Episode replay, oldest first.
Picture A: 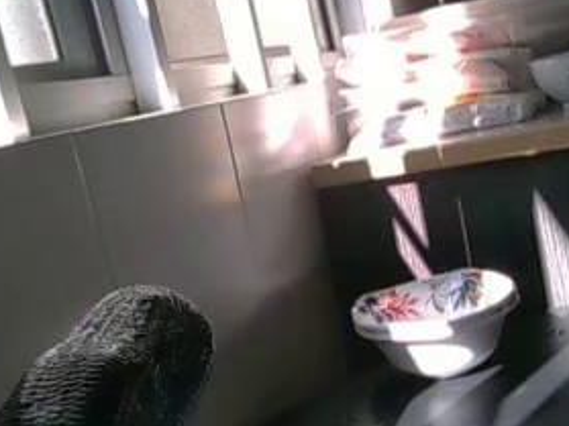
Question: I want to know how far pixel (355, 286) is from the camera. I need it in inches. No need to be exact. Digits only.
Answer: 34

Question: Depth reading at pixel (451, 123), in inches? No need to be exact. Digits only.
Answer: 34

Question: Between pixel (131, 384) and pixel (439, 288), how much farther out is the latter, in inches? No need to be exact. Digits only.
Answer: 26

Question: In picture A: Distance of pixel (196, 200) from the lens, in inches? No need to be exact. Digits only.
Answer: 25

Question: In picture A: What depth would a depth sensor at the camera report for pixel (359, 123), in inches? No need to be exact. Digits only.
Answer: 36

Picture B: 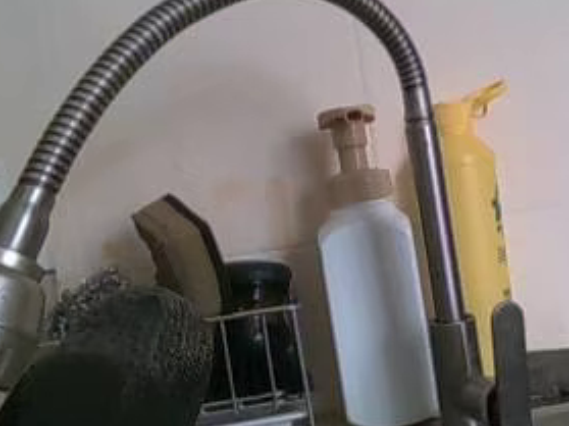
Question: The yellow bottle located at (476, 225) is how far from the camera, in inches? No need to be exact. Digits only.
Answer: 19

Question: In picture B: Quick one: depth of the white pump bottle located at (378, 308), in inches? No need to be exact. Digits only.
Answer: 19

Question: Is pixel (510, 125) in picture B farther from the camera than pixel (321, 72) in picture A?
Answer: No

